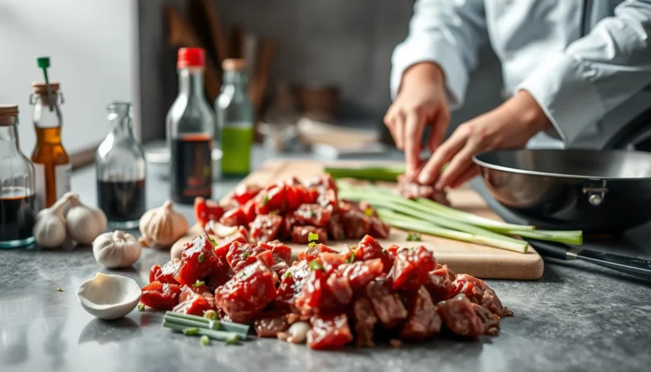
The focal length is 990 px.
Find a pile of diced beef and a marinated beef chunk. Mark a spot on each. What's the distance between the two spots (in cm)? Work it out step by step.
Pile of diced beef: pixel (326, 292), depth ≈ 84.2 cm
Marinated beef chunk: pixel (246, 292), depth ≈ 86.2 cm
Offset across the image ≈ 6.9 cm
Depth offset = 86.2 - 84.2 = 2.0 cm
Straight-line distance = √(offset across the image² + depth offset²) = √(6.9² + 2.0²) = 7.2 cm
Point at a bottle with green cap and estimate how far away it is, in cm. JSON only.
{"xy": [49, 140], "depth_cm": 113.2}
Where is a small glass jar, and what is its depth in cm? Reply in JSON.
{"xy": [121, 171], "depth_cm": 118.3}
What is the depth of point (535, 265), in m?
1.017
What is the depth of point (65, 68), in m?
1.733
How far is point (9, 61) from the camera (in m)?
1.478
